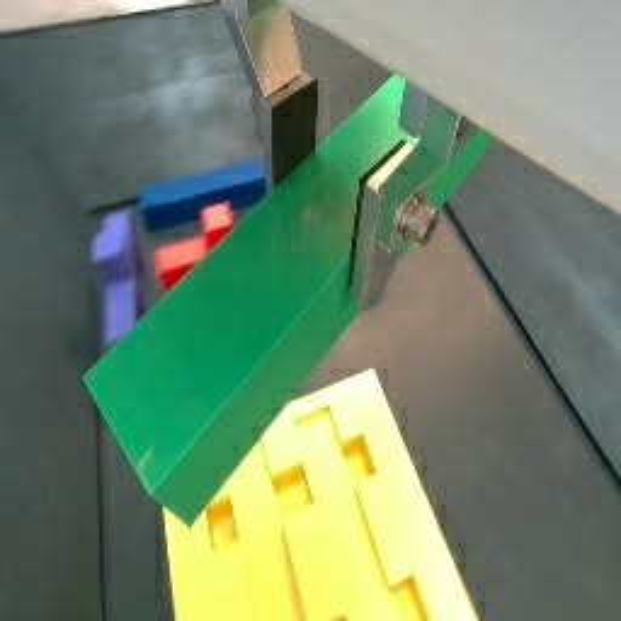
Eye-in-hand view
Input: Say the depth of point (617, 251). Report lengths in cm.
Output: 45.8 cm
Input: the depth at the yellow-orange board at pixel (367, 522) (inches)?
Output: 13.5 in
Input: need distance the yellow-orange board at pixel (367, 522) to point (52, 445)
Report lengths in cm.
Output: 31.2 cm
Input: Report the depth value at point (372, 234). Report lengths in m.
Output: 0.121 m
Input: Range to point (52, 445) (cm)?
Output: 37.3 cm
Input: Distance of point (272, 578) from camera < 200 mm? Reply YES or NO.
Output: NO
